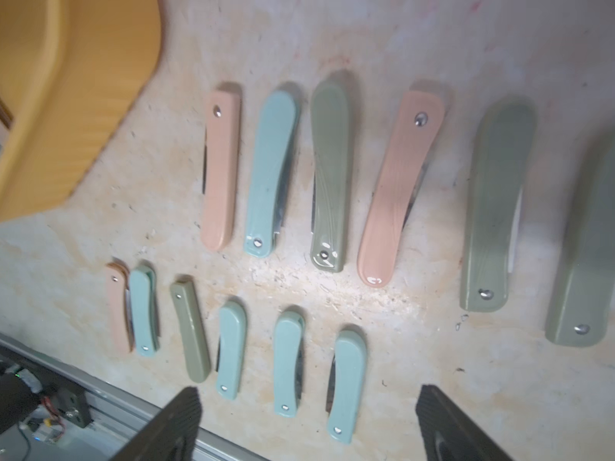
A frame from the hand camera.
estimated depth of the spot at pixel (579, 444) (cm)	15
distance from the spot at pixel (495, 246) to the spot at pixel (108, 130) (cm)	25
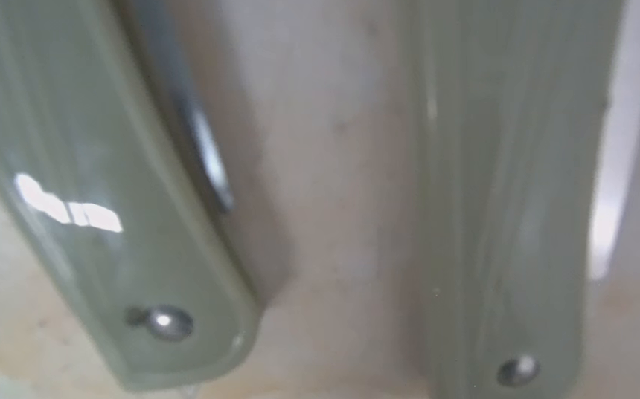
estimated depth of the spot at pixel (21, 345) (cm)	8
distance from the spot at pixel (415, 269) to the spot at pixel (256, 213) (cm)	2
